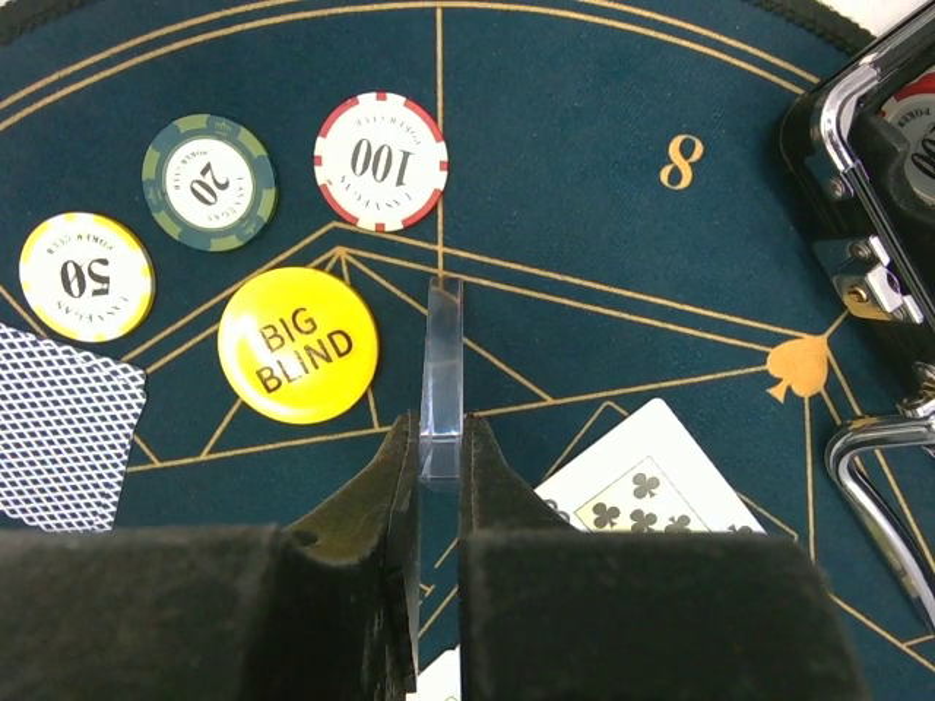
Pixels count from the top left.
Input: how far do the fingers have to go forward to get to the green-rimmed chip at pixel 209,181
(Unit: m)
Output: Something like 0.070 m.
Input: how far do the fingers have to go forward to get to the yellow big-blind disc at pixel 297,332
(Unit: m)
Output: Something like 0.040 m.
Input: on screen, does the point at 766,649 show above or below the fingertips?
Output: The point at 766,649 appears below the fingertips in the picture.
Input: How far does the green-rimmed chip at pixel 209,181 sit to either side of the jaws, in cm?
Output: 7.3 cm left or so.
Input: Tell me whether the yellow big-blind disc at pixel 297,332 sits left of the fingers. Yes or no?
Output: Yes.
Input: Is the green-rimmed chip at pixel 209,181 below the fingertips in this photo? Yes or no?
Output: No.
